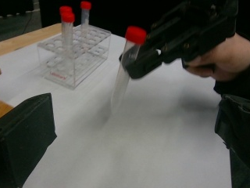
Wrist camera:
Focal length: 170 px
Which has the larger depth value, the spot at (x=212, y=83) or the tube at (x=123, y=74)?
the spot at (x=212, y=83)
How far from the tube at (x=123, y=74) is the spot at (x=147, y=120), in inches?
roughly 5.2 in
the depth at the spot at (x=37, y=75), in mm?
roughly 348 mm
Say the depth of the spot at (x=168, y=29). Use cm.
roughly 22.0 cm
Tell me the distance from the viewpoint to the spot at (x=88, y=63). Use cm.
roughly 41.3 cm
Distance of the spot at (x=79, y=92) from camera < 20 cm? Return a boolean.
false
